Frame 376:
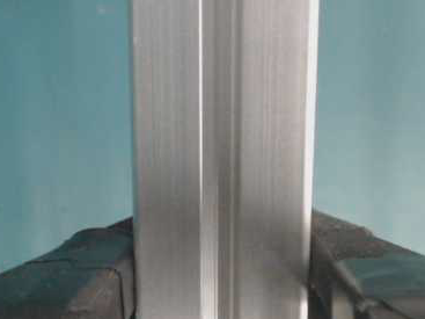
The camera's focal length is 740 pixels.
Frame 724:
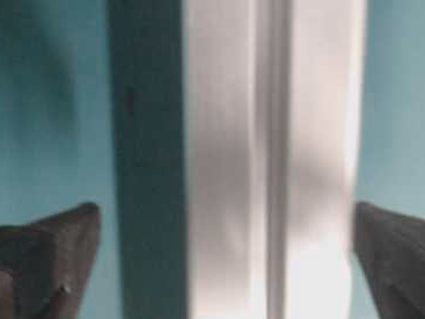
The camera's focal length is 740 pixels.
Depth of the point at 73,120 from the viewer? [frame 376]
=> 44.8 cm
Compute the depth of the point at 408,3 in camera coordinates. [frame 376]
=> 43.4 cm
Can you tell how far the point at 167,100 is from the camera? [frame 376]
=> 11.8 cm
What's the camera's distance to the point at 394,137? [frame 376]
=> 45.0 cm
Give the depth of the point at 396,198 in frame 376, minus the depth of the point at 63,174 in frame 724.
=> 26.1 cm
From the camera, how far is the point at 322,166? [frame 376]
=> 45.0 cm
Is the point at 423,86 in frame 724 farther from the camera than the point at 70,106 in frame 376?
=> No
